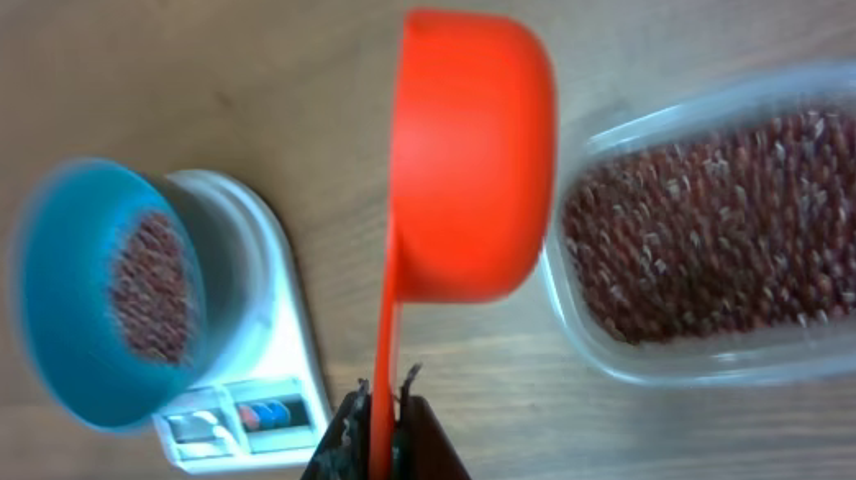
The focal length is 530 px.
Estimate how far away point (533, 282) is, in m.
0.32
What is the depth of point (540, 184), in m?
0.09
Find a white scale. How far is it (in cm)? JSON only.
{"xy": [245, 423], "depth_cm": 39.0}
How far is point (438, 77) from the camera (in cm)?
9.0
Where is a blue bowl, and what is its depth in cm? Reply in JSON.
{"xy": [113, 385], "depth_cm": 36.5}
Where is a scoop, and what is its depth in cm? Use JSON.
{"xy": [474, 117], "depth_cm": 8.9}
